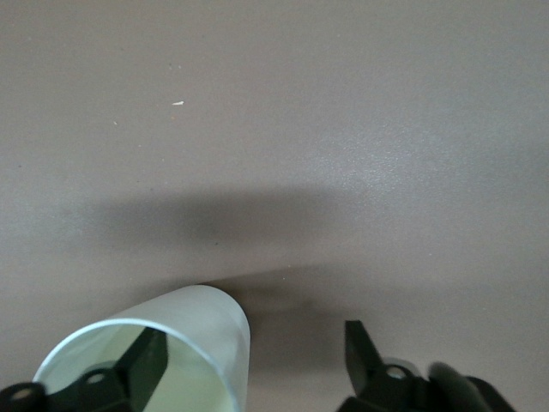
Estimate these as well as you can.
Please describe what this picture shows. A white, cup-like object lies on its side on a plain greyish surface, with the black fingers of a gripper visible at the lower edge.
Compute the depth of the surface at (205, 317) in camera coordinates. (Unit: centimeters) I'd estimate 13.2 centimeters.
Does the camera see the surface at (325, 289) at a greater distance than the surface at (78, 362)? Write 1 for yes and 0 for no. 1
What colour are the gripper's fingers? Black.
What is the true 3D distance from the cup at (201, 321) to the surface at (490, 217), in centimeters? Looks like 15.6 centimeters.
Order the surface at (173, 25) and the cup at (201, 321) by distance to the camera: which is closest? The cup at (201, 321) is nearer.
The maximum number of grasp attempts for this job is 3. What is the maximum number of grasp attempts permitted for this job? The maximum number of grasp attempts permitted is 3.
